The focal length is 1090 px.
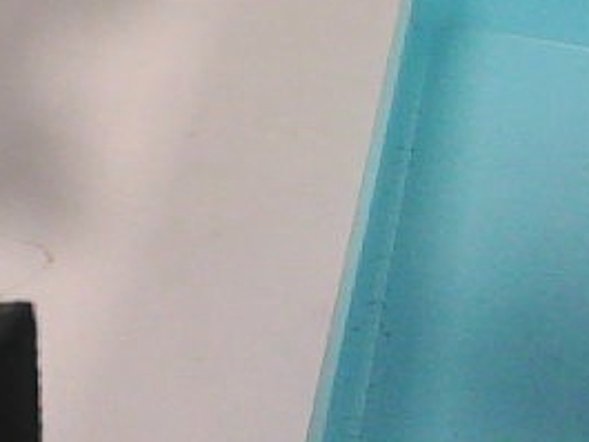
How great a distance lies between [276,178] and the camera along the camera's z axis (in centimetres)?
45.0

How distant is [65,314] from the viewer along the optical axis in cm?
42.1

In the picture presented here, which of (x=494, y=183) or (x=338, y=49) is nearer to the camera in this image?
(x=494, y=183)

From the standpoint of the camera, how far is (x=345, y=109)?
1.530ft

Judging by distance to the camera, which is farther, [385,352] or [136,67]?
[136,67]

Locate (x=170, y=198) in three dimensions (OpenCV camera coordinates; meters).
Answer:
(-0.050, -0.009, 0.445)

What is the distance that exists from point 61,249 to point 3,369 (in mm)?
334

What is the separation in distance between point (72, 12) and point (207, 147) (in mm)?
96

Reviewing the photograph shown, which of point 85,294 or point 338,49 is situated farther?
point 338,49

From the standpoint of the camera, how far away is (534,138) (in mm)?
452

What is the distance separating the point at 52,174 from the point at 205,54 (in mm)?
86

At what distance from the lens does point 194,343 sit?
41.5 cm

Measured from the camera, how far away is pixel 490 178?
0.442 m

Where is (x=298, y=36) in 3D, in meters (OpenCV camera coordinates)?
(0.002, -0.083, 0.485)

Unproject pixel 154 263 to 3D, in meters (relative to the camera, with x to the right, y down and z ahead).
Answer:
(-0.054, 0.016, 0.431)

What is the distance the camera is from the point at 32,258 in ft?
1.414

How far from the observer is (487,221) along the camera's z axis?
17.05 inches

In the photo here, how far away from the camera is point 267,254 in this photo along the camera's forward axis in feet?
1.421

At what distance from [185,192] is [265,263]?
4.6 centimetres

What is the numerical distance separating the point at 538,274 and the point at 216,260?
12.5 cm

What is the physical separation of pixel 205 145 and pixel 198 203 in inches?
1.10
